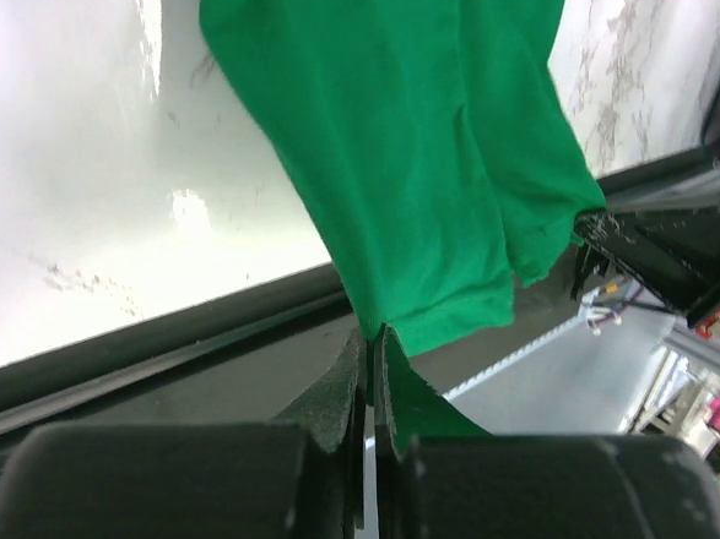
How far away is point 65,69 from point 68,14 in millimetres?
15

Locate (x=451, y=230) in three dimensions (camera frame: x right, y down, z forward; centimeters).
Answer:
(4.6, -1.9, 24.0)

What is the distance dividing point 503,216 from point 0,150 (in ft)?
0.71

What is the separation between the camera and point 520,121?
25.0 cm

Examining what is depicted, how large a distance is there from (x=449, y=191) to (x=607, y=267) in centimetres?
29.7

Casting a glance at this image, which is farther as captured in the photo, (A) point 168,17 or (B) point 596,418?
(B) point 596,418

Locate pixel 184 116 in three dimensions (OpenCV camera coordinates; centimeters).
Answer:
(-6.3, -5.5, 17.5)

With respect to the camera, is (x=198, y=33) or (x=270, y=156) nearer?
(x=198, y=33)

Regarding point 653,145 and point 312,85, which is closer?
point 312,85

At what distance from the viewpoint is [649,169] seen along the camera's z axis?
0.44 metres

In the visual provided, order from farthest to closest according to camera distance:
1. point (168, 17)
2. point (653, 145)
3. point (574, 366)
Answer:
point (574, 366)
point (653, 145)
point (168, 17)

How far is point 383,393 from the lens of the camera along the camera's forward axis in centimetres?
9.2

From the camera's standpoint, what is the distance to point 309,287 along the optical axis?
0.25 metres

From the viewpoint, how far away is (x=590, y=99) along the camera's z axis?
0.33 m

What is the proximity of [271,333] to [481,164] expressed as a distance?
137mm

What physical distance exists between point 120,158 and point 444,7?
0.487 feet

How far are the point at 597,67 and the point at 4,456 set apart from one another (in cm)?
38.7

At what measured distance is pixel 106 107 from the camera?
159 millimetres

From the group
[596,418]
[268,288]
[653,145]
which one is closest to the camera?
[268,288]

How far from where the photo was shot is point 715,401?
117.1 cm

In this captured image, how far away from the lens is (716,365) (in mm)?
658

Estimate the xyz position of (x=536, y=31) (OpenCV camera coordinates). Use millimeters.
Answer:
(90, -122, 242)

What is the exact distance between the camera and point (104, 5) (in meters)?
0.15
